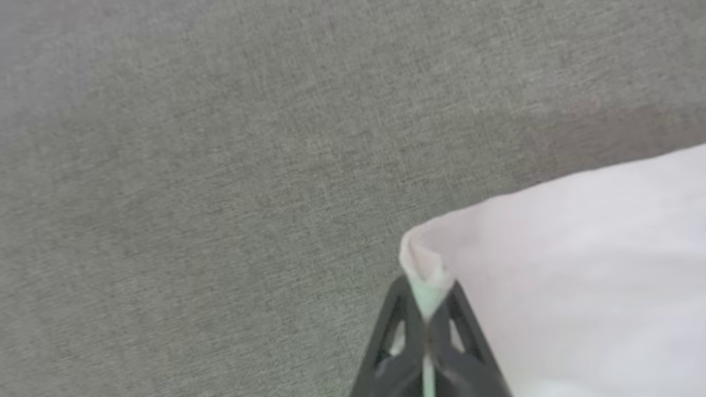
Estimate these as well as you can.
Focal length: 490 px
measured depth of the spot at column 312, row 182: 19.9 cm
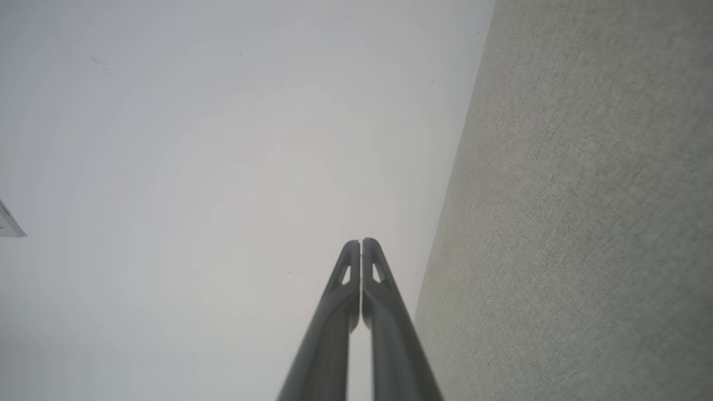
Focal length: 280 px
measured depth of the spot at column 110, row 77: 42.4 cm
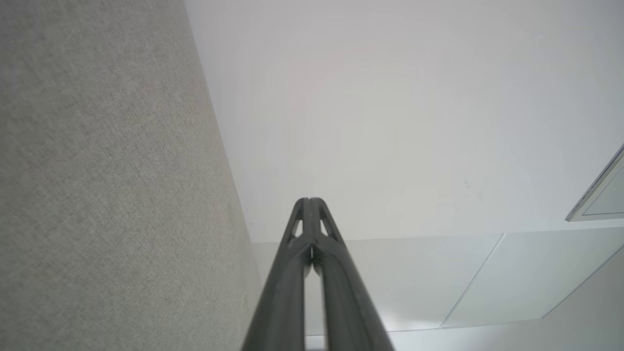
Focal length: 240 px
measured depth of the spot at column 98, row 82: 16.2 cm
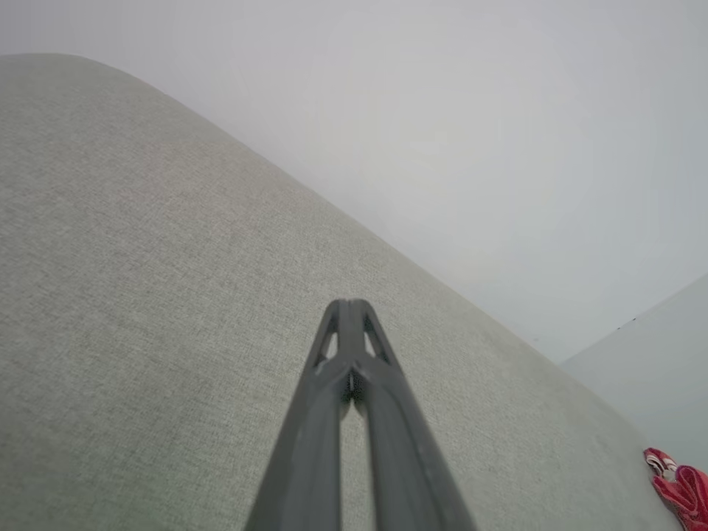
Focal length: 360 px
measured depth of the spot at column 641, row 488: 42.6 cm
